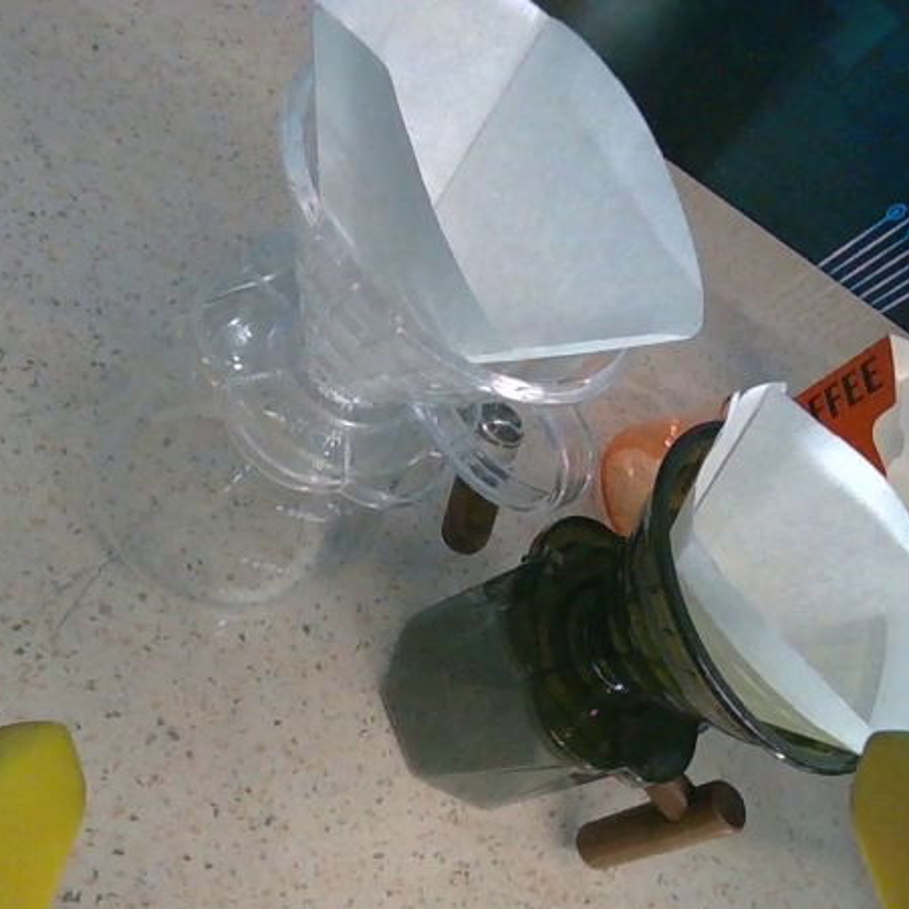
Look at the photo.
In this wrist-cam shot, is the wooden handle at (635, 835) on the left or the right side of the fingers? Confirmed: right.
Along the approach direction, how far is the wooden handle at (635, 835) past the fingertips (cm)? That'd be 15.0 cm.
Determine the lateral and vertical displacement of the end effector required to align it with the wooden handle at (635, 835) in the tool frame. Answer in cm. Move 7.0 cm right and 19.8 cm down.
